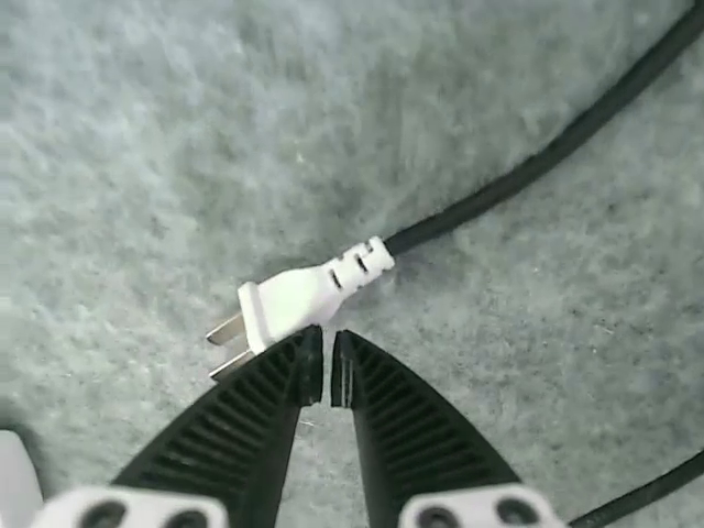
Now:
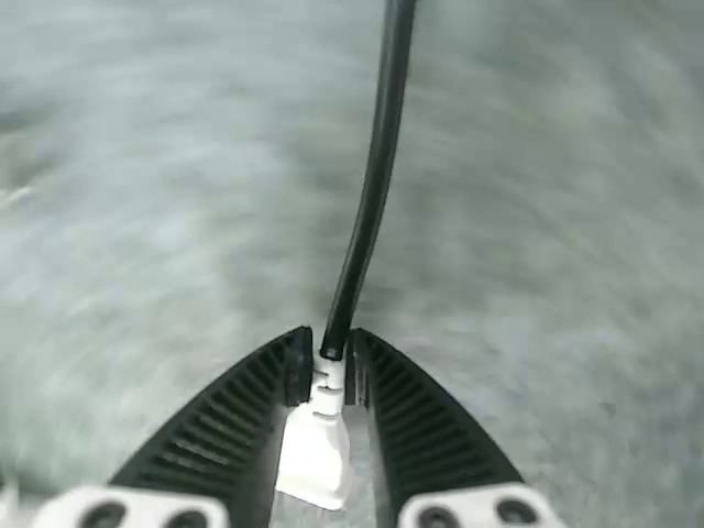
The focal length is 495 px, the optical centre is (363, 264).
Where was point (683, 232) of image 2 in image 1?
[661, 125]
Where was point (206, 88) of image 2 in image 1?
out of view
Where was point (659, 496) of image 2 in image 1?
[628, 407]
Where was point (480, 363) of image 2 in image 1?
[448, 271]
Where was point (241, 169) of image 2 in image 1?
[186, 57]
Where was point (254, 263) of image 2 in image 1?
[207, 165]
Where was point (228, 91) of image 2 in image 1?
out of view
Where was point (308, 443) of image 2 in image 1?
hidden
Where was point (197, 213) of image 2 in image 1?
[142, 108]
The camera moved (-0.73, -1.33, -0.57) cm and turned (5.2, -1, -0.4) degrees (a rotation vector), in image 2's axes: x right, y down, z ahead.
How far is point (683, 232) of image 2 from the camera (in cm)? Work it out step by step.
In image 1: (661, 125)
Lens distortion: small
Without the rotation = (661, 125) rotated by (-5.2, 1, 0.4) degrees = (667, 173)
Disparity in y = 173 − 232 = -59 px
Pixels from centre = 173 − 264 = -91 px
Depth = (focal length × move down − pixels from centre × move ahead) / disparity = (495 × (-1.33) − (-91) × (-0.57)) / (-59) = (-658.35 − 51.87) / (-59) = -710.22 / (-59) = 12.0 cm
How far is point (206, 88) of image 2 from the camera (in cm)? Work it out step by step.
In image 1: out of view, so can't triangulate
Depth by eye ≈ 11.5 cm
